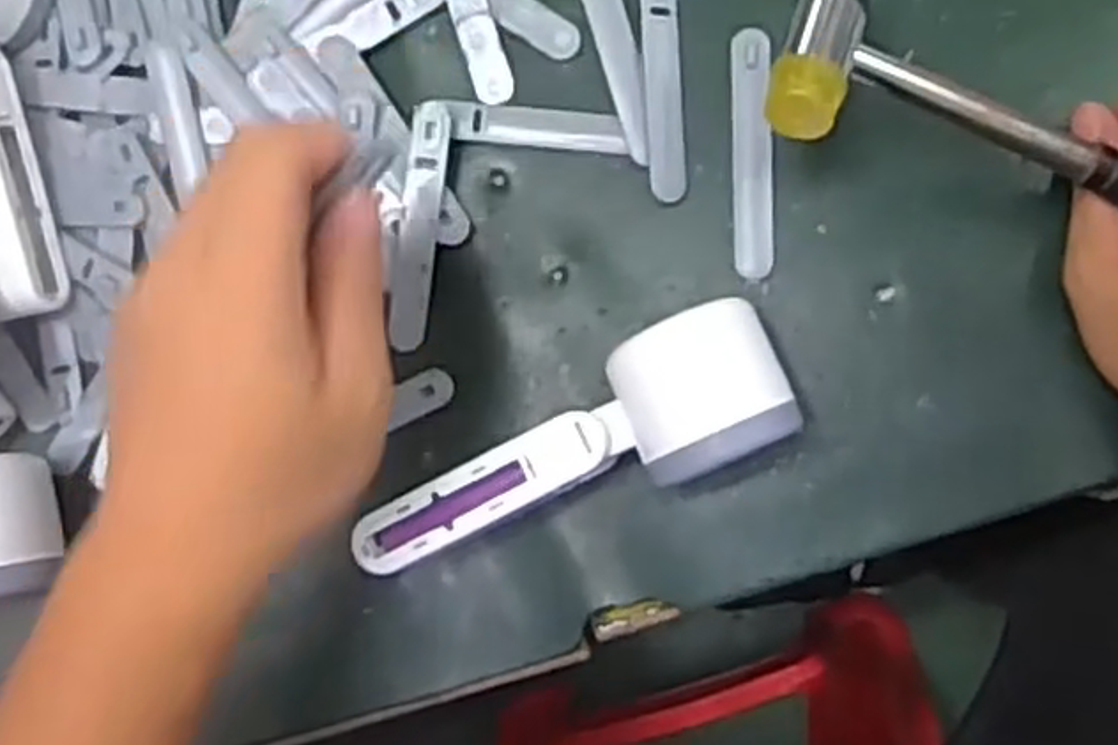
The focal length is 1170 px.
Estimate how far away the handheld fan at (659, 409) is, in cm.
43.6
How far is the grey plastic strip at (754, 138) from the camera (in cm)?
45.3
